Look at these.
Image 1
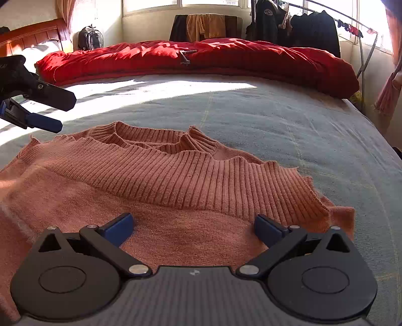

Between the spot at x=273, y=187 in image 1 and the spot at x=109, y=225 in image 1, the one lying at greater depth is the spot at x=273, y=187 in image 1.
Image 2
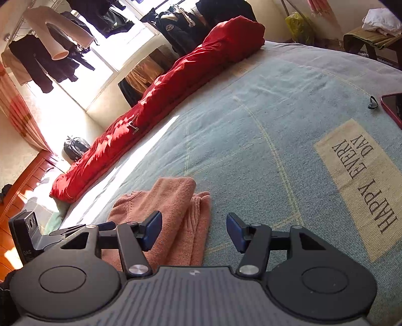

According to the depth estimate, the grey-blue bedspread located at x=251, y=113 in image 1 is 0.353 m from the camera.
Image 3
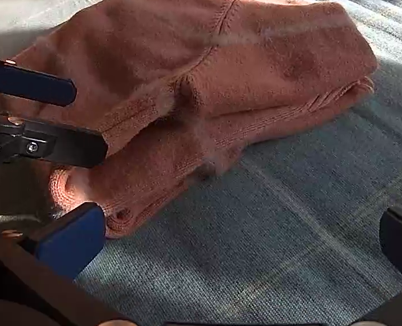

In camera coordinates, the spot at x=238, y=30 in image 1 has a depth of 1.367 m.
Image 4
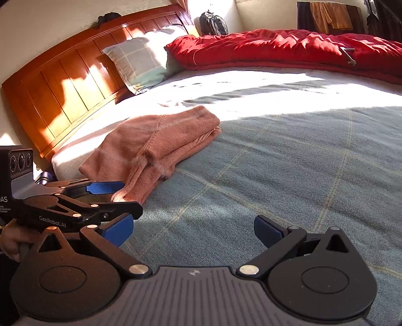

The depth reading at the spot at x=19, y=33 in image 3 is 0.500 m.
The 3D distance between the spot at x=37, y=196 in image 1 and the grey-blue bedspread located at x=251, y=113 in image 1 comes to 0.382 m.
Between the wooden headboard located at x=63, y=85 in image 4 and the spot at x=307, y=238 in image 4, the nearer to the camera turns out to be the spot at x=307, y=238 in image 4.
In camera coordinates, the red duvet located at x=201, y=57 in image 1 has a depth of 0.624 m.
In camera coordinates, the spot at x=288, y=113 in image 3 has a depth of 0.277 m.
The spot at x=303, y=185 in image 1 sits 0.172 m from the camera.
